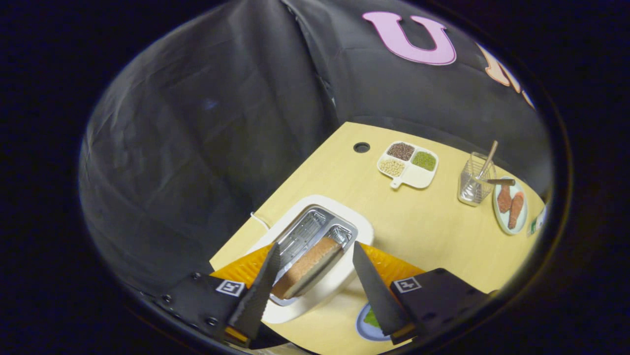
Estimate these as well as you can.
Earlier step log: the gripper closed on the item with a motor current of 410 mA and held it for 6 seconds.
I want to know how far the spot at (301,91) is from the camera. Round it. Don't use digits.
fifty-eight centimetres
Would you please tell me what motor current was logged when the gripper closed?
The logged motor current was 410 mA.
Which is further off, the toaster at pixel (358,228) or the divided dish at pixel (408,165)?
the divided dish
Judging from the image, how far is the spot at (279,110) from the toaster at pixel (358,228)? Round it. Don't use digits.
fifty-nine centimetres
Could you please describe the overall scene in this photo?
A gripper with black and orange fingers is reaching towards a white toaster with a slice of bread in it, on a light wooden table. Further back are a divided dish of small grains or beans, a clear container with a utensil in it, and a plate of reddish-brown food. Dark fabric hangs behind the table, with large pastel letters on it.
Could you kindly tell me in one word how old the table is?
Unknown
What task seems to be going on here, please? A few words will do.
Making toast with a toaster.
